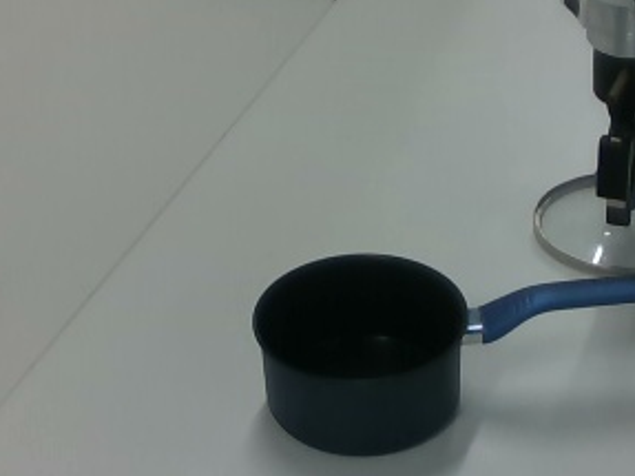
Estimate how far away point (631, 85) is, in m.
1.153
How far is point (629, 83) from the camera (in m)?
1.152
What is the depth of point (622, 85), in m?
1.156
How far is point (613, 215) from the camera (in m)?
1.223
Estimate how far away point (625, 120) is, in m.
1.176
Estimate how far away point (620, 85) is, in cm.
115.7
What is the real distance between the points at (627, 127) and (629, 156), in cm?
3.3
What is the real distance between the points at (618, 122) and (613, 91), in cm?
3.0
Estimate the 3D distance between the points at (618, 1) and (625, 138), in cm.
12.2
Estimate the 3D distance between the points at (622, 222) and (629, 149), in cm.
9.0
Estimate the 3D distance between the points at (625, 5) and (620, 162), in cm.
13.8
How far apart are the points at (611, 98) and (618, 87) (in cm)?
1.4
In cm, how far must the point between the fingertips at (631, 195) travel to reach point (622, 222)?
5.5
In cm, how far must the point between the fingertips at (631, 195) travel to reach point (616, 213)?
5.7
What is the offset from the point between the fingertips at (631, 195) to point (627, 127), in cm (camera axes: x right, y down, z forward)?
-2.5, -5.3, -8.8
